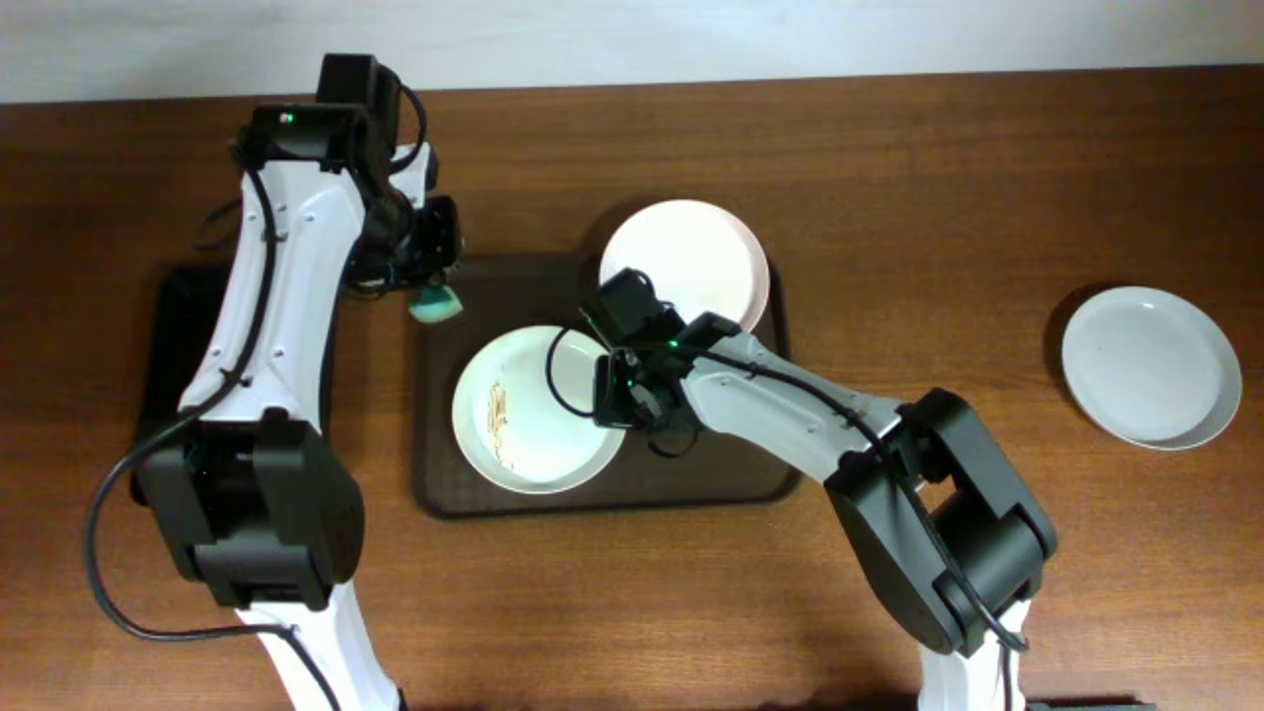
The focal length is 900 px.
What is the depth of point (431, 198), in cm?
76.0
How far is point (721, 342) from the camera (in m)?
0.657
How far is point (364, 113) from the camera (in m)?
0.604
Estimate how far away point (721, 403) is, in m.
0.630
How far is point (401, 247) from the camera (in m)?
0.720
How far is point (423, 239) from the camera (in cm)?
74.4
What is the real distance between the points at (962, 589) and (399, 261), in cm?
48.8
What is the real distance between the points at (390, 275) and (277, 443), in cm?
30.0
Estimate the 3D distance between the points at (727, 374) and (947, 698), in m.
0.272
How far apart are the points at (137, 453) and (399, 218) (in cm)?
28.9
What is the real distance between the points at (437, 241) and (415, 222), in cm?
2.8
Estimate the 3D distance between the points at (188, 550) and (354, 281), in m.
0.298
